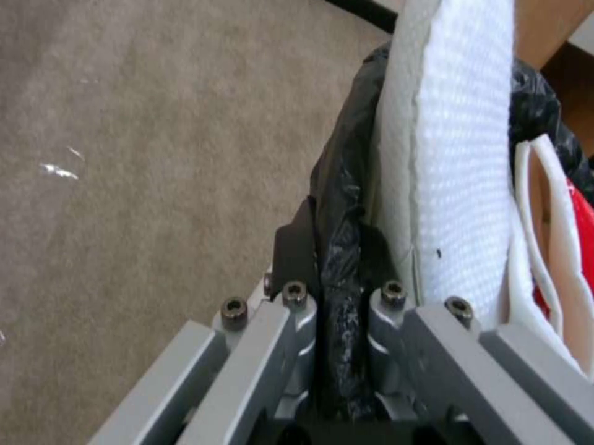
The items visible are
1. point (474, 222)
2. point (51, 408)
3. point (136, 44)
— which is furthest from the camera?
point (136, 44)

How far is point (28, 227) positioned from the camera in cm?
38.7

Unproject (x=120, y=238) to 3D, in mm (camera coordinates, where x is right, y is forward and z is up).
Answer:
(-249, 423, -19)

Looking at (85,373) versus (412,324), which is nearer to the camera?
(412,324)

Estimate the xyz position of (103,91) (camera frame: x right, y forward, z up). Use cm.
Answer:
(-33.3, 51.2, 16.7)

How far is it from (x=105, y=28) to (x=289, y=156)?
39.7 cm

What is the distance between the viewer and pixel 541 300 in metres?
0.131

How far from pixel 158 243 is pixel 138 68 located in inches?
11.15

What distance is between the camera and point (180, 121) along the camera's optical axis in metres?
0.543

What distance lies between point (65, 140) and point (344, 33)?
725mm

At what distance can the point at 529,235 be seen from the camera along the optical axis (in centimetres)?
13.0

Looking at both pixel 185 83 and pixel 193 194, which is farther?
pixel 185 83

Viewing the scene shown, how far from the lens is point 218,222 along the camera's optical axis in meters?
0.487

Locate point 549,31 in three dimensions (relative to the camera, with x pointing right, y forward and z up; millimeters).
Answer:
(567, 679, 321)

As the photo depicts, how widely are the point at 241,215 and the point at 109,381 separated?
250 millimetres

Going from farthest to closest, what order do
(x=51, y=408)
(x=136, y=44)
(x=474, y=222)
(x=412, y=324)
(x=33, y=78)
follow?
1. (x=136, y=44)
2. (x=33, y=78)
3. (x=51, y=408)
4. (x=474, y=222)
5. (x=412, y=324)

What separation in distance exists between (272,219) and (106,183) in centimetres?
25.7

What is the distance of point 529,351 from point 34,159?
0.564 m

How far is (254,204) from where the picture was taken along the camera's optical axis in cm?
52.5

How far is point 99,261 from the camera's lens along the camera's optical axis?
1.314ft

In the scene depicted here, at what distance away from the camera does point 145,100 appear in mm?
535

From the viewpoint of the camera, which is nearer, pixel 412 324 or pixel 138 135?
pixel 412 324

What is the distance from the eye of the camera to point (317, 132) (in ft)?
2.162
